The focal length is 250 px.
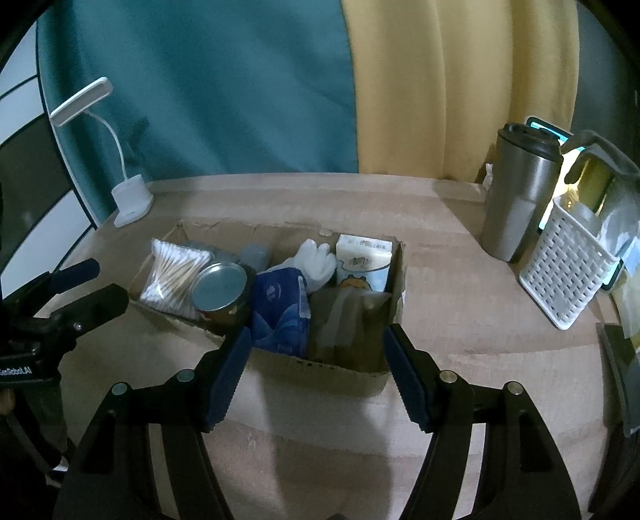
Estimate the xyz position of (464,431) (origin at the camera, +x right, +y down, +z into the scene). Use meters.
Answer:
(0.040, 0.047, 0.047)

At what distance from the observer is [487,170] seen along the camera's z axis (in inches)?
14.47

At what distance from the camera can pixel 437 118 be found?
1.045ft

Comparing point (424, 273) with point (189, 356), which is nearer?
point (189, 356)

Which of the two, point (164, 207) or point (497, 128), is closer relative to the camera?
point (497, 128)

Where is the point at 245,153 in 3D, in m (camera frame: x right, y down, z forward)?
(-0.150, -0.226, 0.461)

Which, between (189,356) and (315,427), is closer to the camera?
(315,427)

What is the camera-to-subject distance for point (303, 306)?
0.174 meters

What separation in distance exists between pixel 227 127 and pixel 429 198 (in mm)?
404

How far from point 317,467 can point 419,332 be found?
0.494 feet

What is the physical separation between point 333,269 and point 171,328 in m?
0.162

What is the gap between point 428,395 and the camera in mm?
65

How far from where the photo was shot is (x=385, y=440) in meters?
0.148

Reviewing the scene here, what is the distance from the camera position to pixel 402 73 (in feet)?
0.907

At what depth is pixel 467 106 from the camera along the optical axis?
0.296m

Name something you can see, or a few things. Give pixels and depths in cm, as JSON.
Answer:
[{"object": "blue tissue pack", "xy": [280, 308], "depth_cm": 17.6}, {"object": "steel tumbler", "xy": [516, 196], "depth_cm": 19.5}, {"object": "white glove", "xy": [318, 260], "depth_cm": 20.1}, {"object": "small carton", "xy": [362, 262], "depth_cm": 19.8}, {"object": "desk lamp", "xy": [133, 197], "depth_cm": 41.9}, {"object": "brown table", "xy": [460, 304], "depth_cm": 22.5}]

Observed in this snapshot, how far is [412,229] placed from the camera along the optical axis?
1.040 ft

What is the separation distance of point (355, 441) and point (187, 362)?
17.3 centimetres
